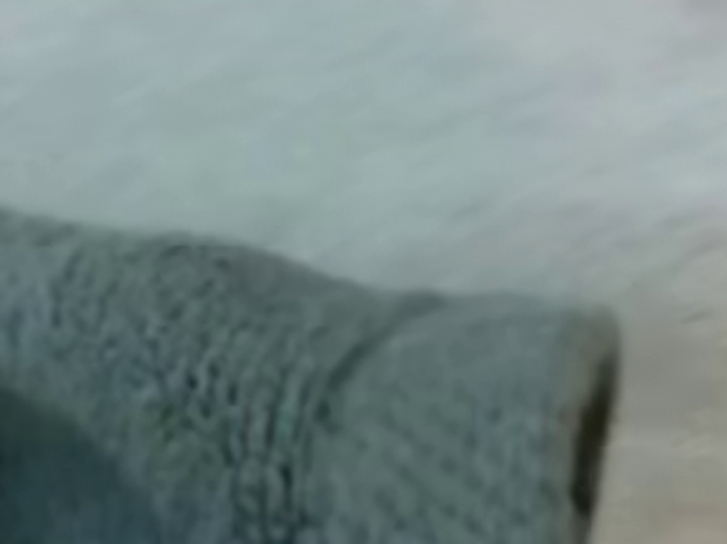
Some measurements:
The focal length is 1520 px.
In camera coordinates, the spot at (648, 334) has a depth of 40cm.
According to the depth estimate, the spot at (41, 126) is 51cm from the camera.
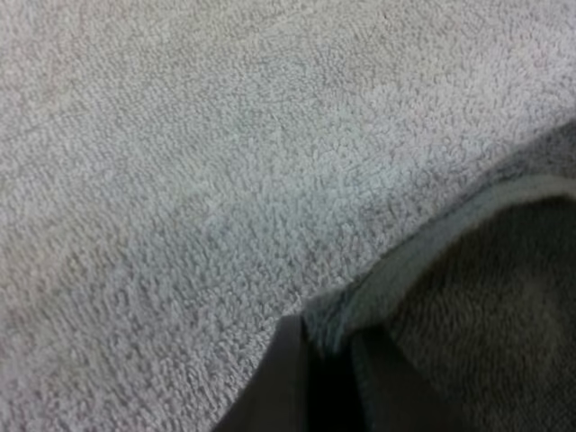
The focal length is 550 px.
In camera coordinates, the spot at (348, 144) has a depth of 20cm.
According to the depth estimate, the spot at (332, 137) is 20cm from the camera.
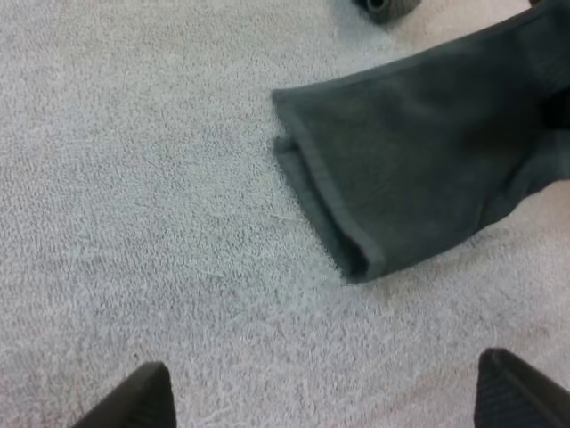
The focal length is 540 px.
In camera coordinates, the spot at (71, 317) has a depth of 27cm.
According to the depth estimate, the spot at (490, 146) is 46cm from the camera.
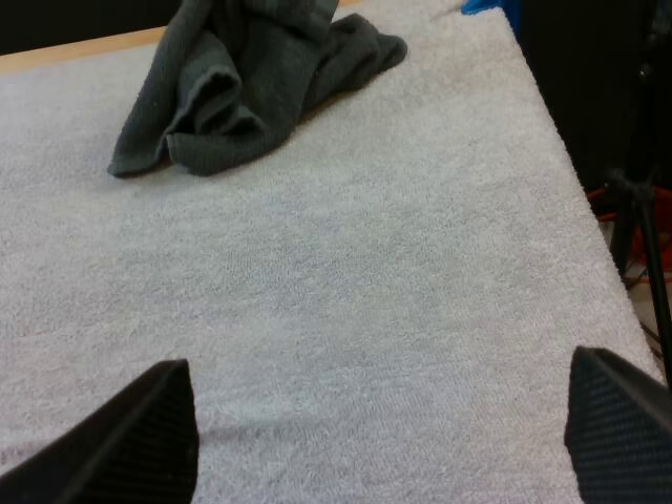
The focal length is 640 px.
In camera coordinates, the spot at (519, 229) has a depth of 42cm.
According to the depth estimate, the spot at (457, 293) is 39cm from the camera.
